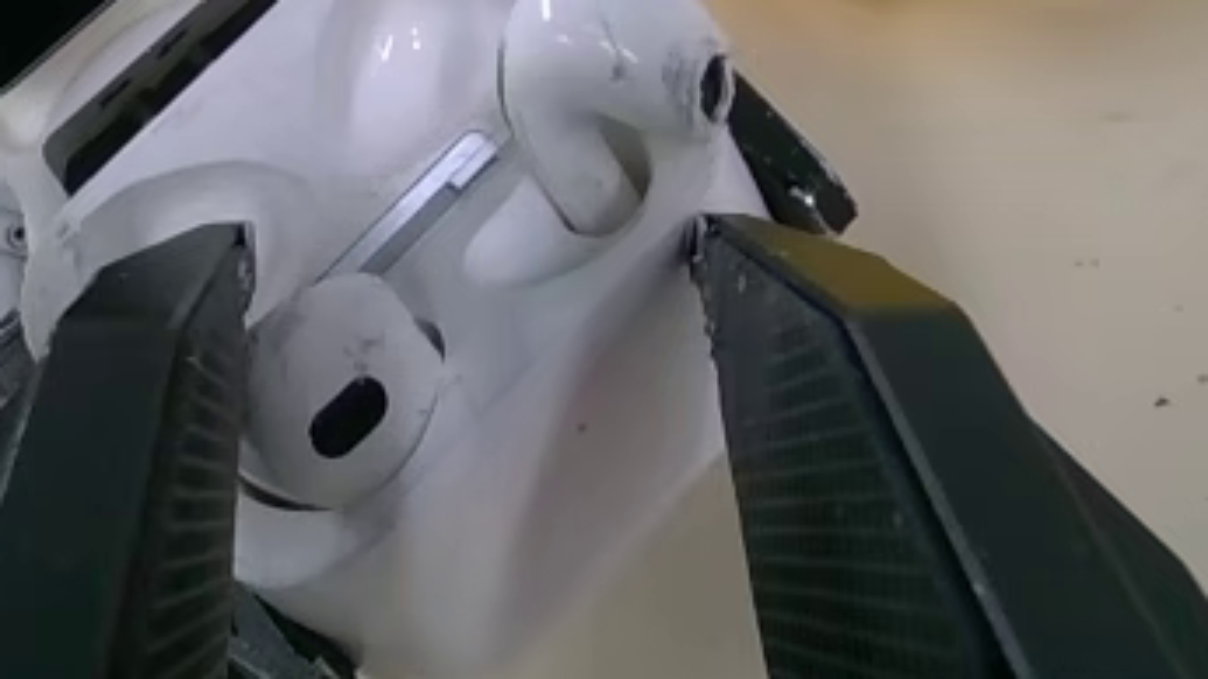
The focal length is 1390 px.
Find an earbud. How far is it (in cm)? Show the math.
Location: (611, 54)
Endpoints: (517, 1), (653, 132)
Size in the image = √((653 - 517)² + (132 - 1)²) = 189 px
Real size ≈ 1.5 cm
Depth = focal length · real size / size in the image = 1390 · 1.5 / 189 = 11.0 cm
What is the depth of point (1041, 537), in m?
0.062
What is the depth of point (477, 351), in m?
0.113
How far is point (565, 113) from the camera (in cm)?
10.9
